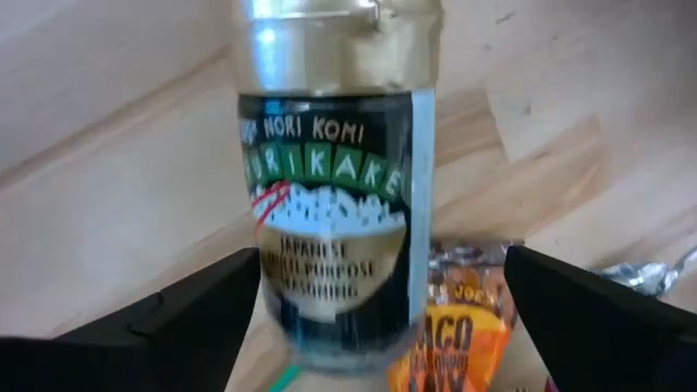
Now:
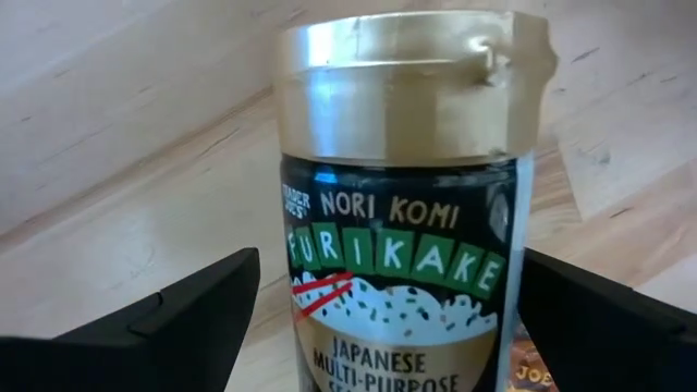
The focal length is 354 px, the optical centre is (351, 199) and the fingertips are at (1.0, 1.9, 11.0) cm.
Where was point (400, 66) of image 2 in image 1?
[314, 17]
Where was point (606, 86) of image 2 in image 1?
[523, 45]
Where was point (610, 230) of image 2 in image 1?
[533, 171]
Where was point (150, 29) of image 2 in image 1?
out of view
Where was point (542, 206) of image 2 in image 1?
[474, 149]
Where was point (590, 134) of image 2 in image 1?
[514, 88]
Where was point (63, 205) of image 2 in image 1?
[56, 147]
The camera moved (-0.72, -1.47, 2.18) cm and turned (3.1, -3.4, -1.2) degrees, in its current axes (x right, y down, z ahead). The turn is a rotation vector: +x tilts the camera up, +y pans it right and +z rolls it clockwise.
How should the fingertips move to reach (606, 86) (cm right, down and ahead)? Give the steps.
In image 1: (523, 45)
Lens distortion: small
Corrected for the turn = (523, 45) rotated by (-3.1, 3.4, 1.2) degrees = (549, 67)
Parallax in x = 549 - 606 = -57 px
Pixels from centre = 549 - 351 = 198 px
Depth = (focal length * move right - pixels from centre * move ahead) / parallax = (354 * (-0.72) - 198 * 2.18) / (-57) = (-254.88 - 431.64) / (-57) = -686.52 / (-57) = 12.0 cm
Right of the camera = (x - centre x) * depth / focal length = (606 - 351) * 12.0 / 354 = 8.6 cm
Down from the camera = (y - centre y) * depth / focal length = (86 - 199) * 12.0 / 354 = -3.8 cm
From the fingertips = (right, down, depth) - fingertips = (8.6, -3.8, 12.0) - (1.0, 1.9, 11.0) = (7.6, -5.7, 1.0) cm
Would the fingertips close on that exact spot? no
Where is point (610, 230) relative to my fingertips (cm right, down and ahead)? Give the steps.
In image 1: (533, 171)
Lens distortion: small
Corrected for the turn = (533, 171) rotated by (-3.1, 3.4, 1.2) degrees = (560, 194)
Parallax in x = 560 - 610 = -50 px
Pixels from centre = 560 - 351 = 209 px
Depth = (focal length * move right - pixels from centre * move ahead) / parallax = (354 * (-0.72) - 209 * 2.18) / (-50) = (-254.88 - 455.62) / (-50) = -710.5 / (-50) = 14.2 cm
Right of the camera = (x - centre x) * depth / focal length = (610 - 351) * 14.2 / 354 = 10.4 cm
Down from the camera = (y - centre y) * depth / focal length = (230 - 199) * 14.2 / 354 = 1.2 cm
From the fingertips = (right, down, depth) - fingertips = (10.4, 1.2, 14.2) - (1.0, 1.9, 11.0) = (9.4, -0.7, 3.2) cm
Would the fingertips close on that exact spot? no
